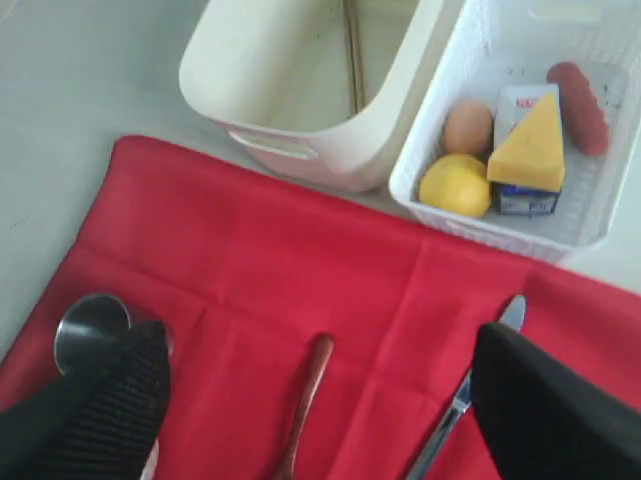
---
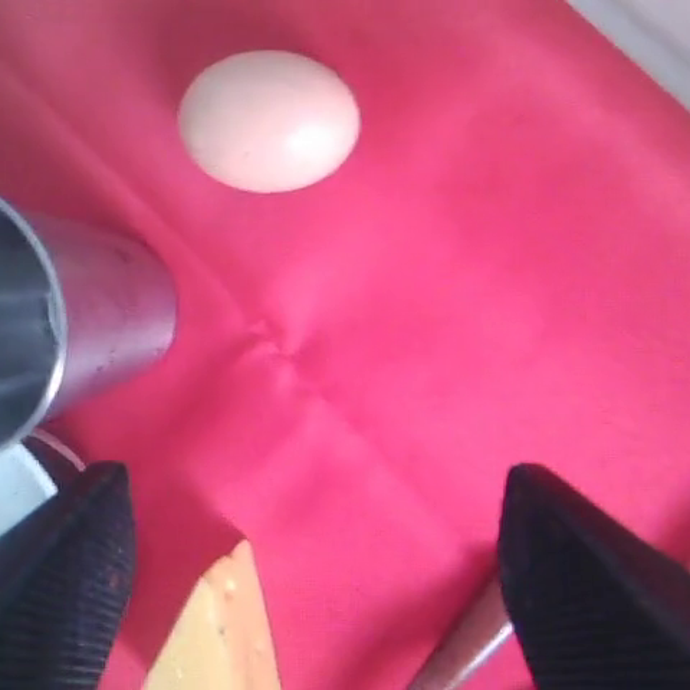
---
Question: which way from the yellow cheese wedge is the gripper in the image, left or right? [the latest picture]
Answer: Right

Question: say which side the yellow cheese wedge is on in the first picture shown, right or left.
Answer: Right

